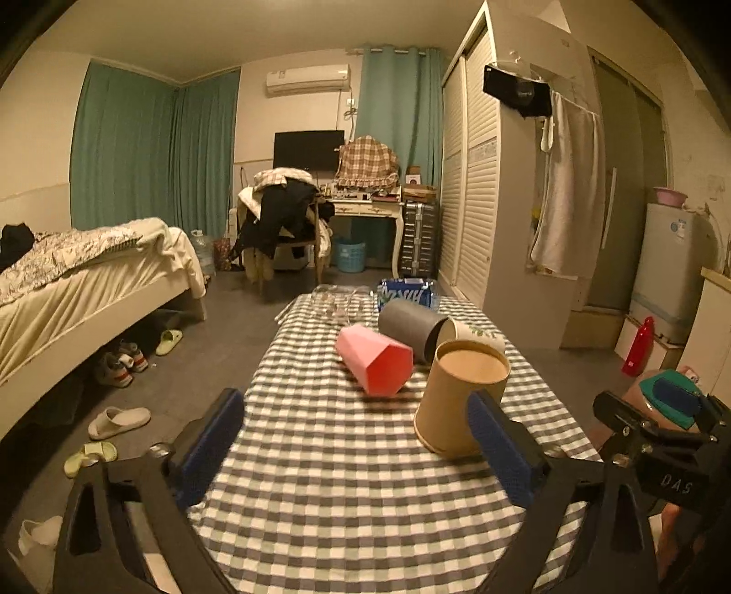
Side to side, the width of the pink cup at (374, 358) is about 6.2 cm.
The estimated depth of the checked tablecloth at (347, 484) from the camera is 20.6 cm.
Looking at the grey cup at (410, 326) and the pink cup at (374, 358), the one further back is the grey cup.
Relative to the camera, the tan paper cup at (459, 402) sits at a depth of 21.7 cm.
